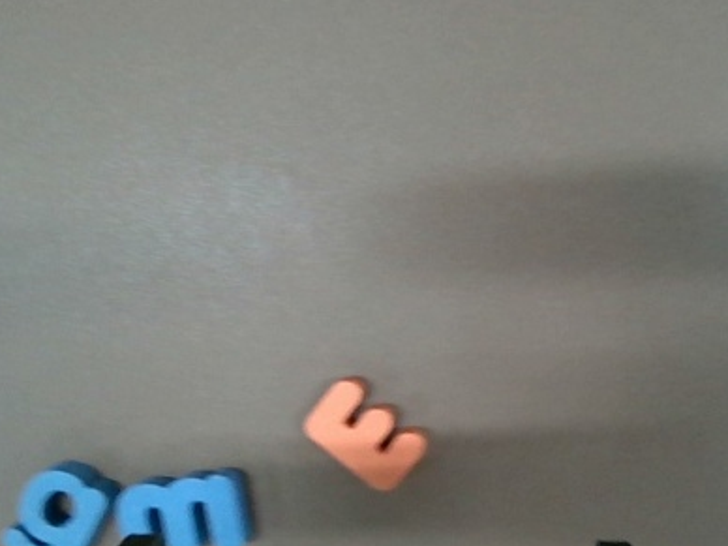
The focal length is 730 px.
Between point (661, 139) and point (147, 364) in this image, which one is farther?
point (147, 364)

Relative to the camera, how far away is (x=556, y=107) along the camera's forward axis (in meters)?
0.202

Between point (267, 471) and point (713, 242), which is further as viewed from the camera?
point (267, 471)

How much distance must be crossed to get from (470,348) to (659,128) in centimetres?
8.2

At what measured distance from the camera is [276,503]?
220 millimetres

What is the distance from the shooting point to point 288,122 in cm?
21.2

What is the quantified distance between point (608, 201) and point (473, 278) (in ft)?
0.144

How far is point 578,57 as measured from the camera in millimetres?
200

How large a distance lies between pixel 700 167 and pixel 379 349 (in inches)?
4.12

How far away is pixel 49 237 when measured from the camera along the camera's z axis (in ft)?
0.734

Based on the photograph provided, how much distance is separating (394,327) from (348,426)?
1.25 inches

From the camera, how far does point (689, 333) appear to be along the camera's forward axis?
20.0 cm

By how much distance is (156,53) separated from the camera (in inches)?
8.50

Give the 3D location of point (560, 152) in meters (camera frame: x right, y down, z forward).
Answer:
(0.055, -0.034, 0.202)

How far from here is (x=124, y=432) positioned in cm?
22.5

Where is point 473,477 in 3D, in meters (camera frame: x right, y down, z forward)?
(0.033, 0.061, 0.211)

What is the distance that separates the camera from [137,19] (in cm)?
21.6

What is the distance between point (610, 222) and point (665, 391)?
51 mm

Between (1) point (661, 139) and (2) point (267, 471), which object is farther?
(2) point (267, 471)

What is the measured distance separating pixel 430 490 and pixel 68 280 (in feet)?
0.409

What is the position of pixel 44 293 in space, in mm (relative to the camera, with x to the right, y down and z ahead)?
(-95, 6, 225)
